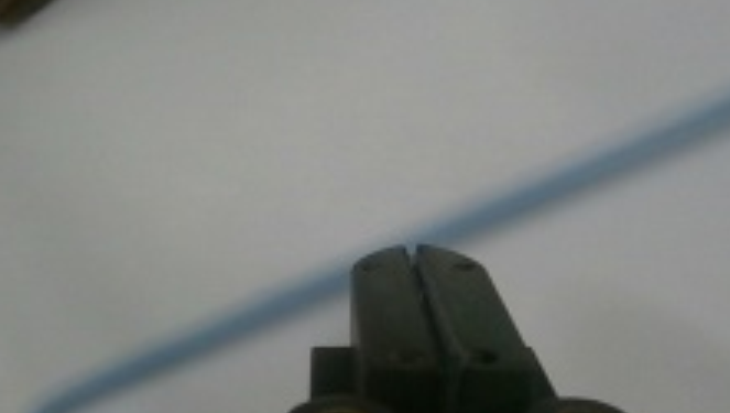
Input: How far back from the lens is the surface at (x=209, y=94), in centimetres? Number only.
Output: 17.8
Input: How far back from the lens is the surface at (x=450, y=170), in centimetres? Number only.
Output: 15.5
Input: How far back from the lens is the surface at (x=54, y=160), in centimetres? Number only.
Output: 18.1
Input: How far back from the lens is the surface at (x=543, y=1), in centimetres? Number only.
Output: 16.6
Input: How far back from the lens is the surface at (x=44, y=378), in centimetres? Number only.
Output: 15.7
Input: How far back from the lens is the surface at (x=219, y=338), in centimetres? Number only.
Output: 15.1
